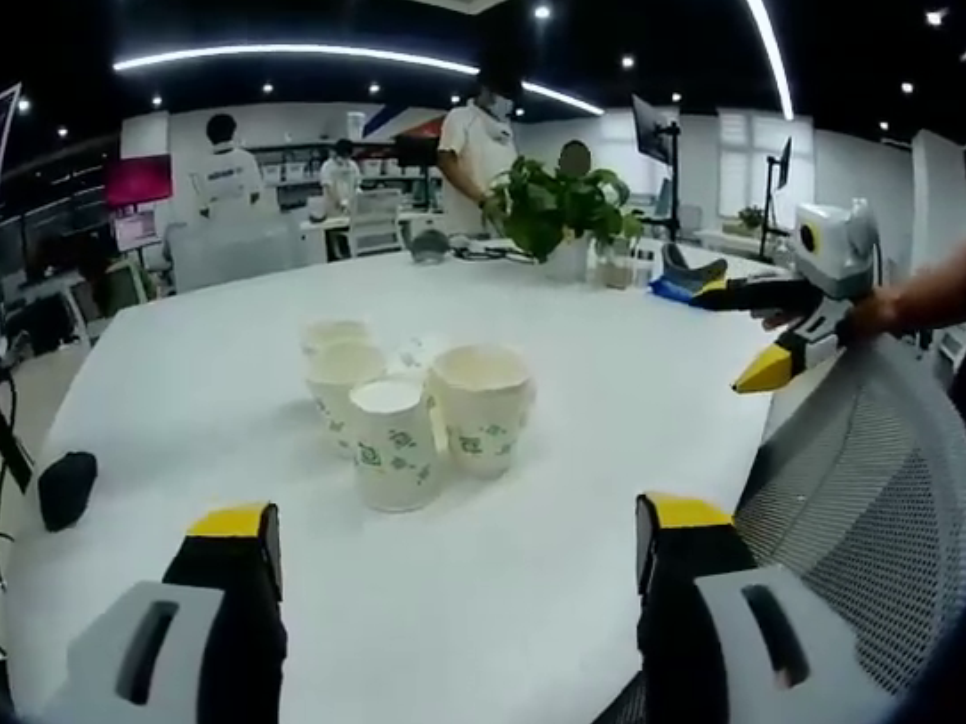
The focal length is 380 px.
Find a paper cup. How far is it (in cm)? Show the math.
Location: (322, 333)
Opposite edges: (300, 343), (366, 325)
Size in pixels = √((366 - 300)² + (343 - 325)²) = 68 px
Actual size ≈ 7.0 cm
Depth = focal length · actual size / size in pixels = 380 · 7.0 / 68 = 39.1 cm
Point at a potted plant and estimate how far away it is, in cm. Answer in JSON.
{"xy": [550, 212], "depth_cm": 79.2}
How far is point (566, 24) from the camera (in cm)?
286.9
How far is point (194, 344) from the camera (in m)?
0.547
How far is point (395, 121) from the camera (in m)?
5.531
